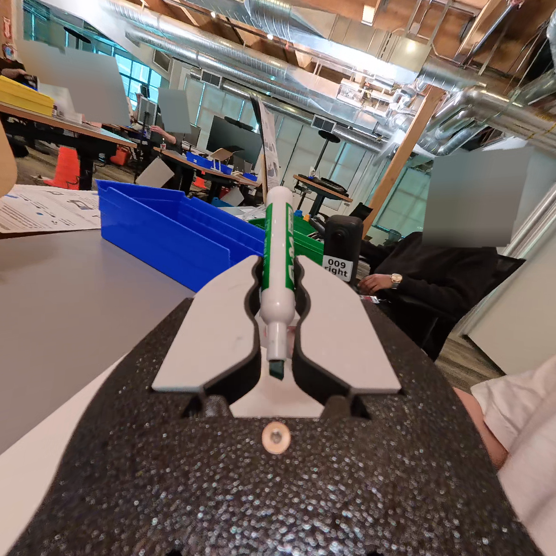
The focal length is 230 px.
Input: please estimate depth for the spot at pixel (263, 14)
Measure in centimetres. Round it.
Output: 286 centimetres
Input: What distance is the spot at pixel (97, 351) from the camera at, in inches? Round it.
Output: 9 inches
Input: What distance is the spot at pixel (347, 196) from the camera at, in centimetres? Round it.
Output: 278 centimetres
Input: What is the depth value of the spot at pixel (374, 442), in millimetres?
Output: 48 millimetres
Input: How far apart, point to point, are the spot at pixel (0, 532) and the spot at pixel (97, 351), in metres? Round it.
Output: 0.13 metres
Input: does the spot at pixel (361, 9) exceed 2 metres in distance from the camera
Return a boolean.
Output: True
